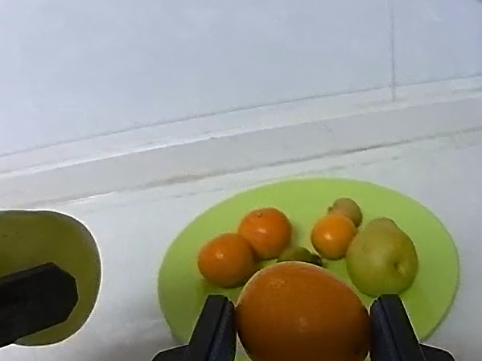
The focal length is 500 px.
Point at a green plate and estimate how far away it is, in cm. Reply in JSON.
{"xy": [180, 287], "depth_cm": 34.4}
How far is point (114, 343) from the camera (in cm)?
31.9
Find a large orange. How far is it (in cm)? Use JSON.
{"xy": [301, 323], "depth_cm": 11.0}
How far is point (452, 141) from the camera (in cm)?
53.6
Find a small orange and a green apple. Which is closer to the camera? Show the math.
Small orange: at (265, 229), depth ≈ 36.6 cm
Green apple: at (381, 258), depth ≈ 31.4 cm
Compare the depths: 31.4 < 36.6
Closer to the camera: green apple
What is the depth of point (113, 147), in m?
0.49
